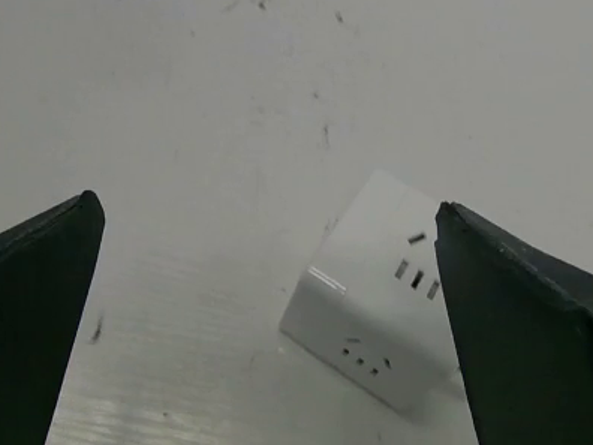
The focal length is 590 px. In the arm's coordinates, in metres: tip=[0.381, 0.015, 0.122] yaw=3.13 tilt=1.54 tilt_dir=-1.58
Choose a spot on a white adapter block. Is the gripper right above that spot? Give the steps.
White adapter block: at (367, 307)
Going straight down, the gripper lands at: (229, 353)
Error right in the picture ≈ 0.041 m
Error up in the picture ≈ -0.001 m
Picture right, in the arm's axes = (cos(yaw), sin(yaw)) = (cos(3.13), sin(3.13)) = (-1.000, 0.012)
Picture up, in the arm's axes = (-sin(yaw), cos(yaw)) = (-0.012, -1.000)
Move = error right · picture right + error up · picture up = 0.041 · (-1.000, 0.012) + (-0.001) · (-0.012, -1.000) = (-0.041, 0.001) m
Target = tip + move = (0.381, 0.015) + (-0.041, 0.001) = (0.340, 0.016) m
Length of the move = √((-0.041)² + 0.001²) = 0.041 m
Lined up (within 0.02 m)? 0.041 ≥ 0.02, so no
